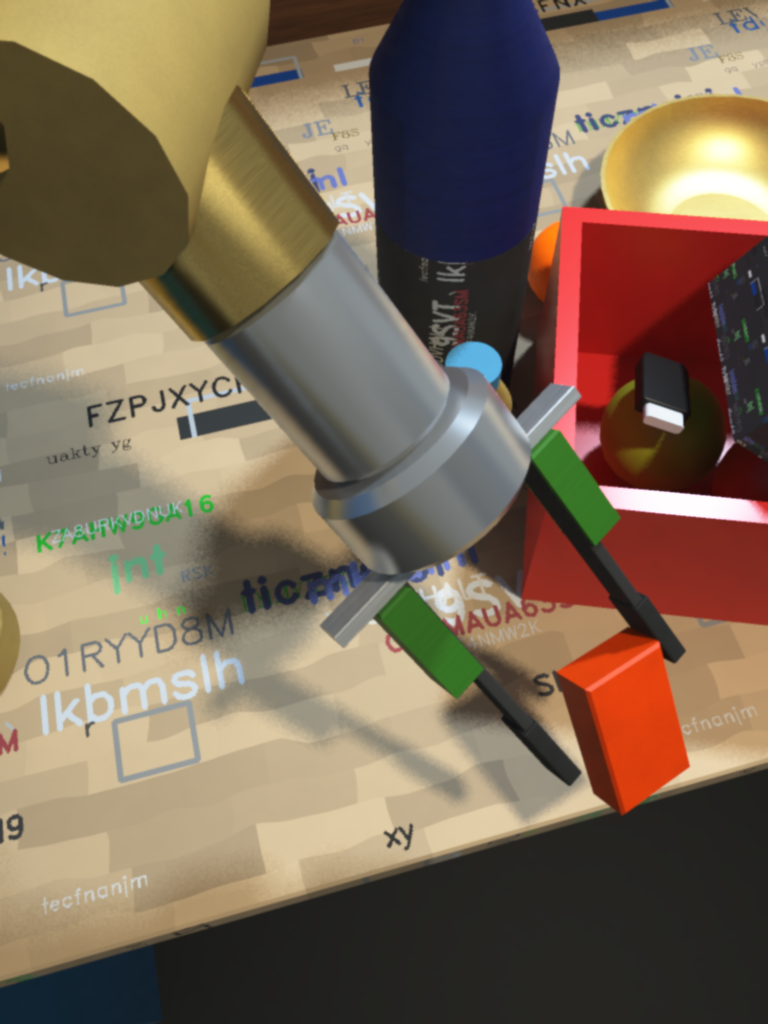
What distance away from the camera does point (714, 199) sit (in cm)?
68.3

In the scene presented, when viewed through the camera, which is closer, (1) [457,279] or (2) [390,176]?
(2) [390,176]

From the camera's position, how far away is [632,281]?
55.3cm

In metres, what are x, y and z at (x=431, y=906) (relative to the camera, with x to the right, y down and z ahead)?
(0.058, 0.484, 1.091)

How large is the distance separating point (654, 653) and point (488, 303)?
219 mm

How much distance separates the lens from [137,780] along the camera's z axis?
489 millimetres

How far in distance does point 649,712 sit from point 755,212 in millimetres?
468

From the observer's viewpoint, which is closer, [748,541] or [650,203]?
[748,541]

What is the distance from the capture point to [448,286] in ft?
1.550

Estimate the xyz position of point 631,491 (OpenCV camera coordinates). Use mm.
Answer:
(120, -10, 431)

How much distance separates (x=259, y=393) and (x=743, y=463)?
0.326 m

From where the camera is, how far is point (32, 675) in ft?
1.705

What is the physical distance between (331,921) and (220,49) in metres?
1.056

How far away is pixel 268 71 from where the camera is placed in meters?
0.777

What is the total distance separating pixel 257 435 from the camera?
596mm

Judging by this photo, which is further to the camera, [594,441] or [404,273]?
[594,441]

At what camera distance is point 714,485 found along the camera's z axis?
1.708 ft
